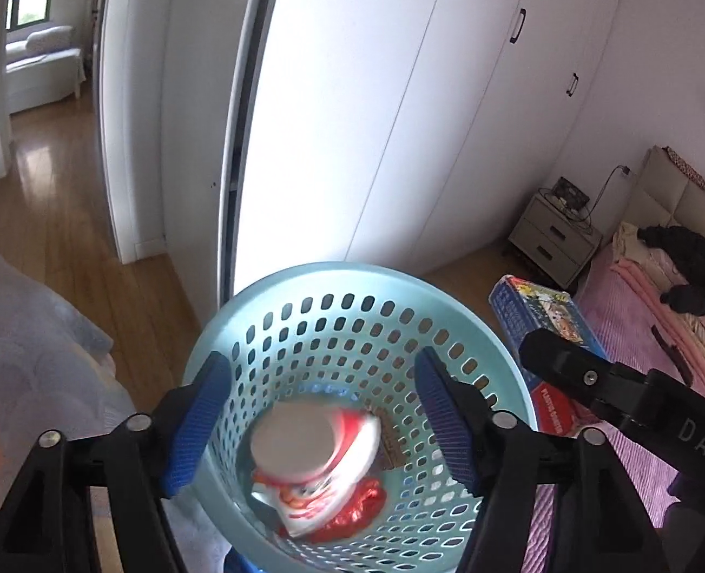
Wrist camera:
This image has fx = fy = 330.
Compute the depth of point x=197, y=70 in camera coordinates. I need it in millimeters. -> Approximately 509 mm.
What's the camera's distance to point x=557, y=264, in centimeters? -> Approximately 164.6 cm.
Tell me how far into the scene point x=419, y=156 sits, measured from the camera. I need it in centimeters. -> Approximately 80.9 cm.
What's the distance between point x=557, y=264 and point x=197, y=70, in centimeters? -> Approximately 189.6 cm.
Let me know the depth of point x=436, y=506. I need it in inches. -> Approximately 10.2 in.
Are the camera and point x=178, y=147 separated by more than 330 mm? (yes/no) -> Yes.
